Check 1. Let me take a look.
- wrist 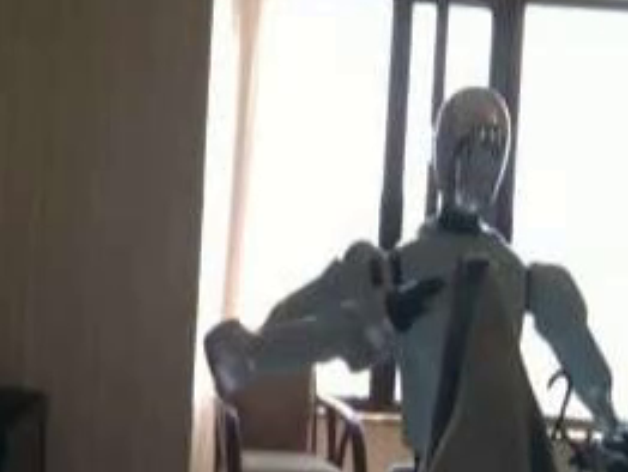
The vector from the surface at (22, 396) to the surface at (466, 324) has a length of 2.16 m.
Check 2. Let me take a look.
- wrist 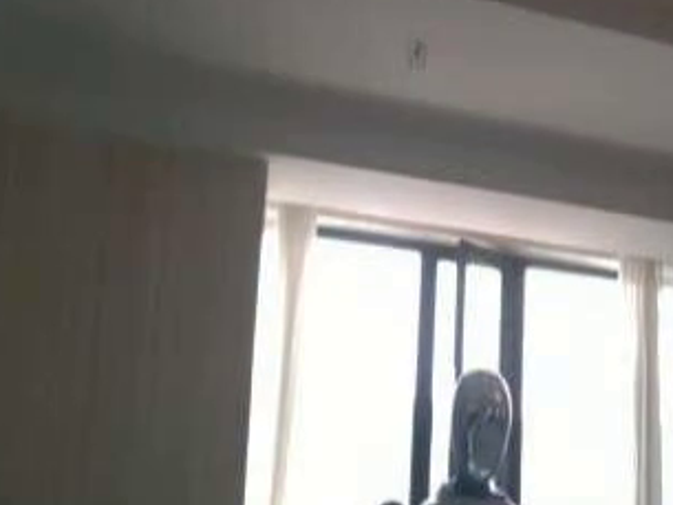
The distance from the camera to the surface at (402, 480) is 4.46 m.
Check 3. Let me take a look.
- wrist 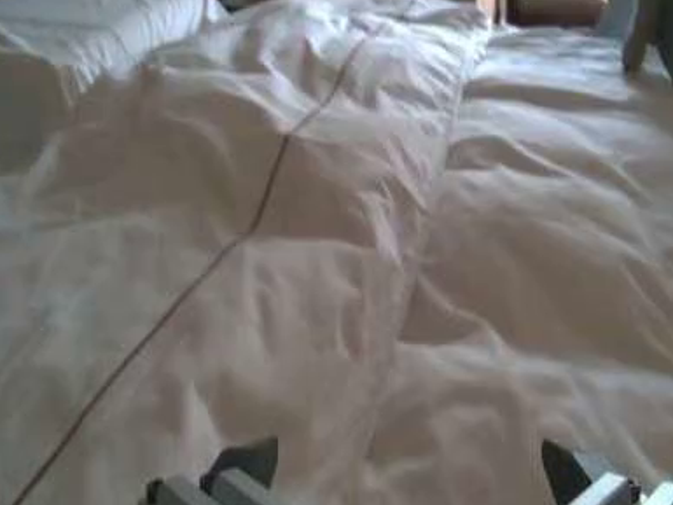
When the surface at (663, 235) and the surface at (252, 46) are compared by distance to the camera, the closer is the surface at (663, 235).
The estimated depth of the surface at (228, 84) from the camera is 0.77 m.
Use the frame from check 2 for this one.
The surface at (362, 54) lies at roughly 3.10 m from the camera.
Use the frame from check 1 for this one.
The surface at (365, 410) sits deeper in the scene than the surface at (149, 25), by 1.26 m.
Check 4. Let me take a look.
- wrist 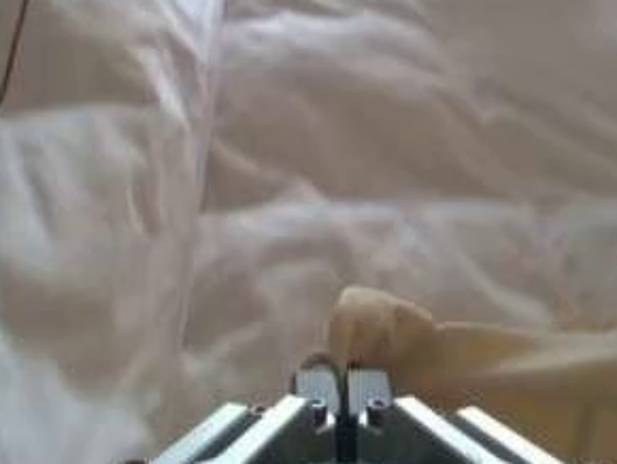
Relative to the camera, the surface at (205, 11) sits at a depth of 0.74 m.
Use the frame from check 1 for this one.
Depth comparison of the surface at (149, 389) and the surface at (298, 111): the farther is the surface at (298, 111).
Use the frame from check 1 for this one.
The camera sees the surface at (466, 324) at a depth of 1.37 m.
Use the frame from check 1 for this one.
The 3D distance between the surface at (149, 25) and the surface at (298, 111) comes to 1.39 m.
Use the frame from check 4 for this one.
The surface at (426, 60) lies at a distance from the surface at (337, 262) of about 0.31 m.
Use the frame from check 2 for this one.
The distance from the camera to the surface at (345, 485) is 4.44 m.
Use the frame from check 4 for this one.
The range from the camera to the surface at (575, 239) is 0.53 m.
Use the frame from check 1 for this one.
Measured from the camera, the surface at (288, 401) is 3.75 m away.
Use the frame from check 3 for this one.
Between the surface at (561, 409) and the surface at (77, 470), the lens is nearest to the surface at (77, 470).
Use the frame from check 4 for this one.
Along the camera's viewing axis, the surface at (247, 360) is 0.41 m out.
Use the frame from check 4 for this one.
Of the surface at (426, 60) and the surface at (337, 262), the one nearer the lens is the surface at (337, 262).
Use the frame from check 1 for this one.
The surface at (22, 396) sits 2.97 m from the camera.
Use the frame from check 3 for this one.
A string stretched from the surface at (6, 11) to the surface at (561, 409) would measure 1.15 m.
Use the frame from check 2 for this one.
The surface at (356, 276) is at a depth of 4.77 m.
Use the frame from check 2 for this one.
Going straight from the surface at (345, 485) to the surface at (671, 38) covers 2.77 m.
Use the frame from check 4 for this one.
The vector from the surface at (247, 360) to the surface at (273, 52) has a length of 0.35 m.
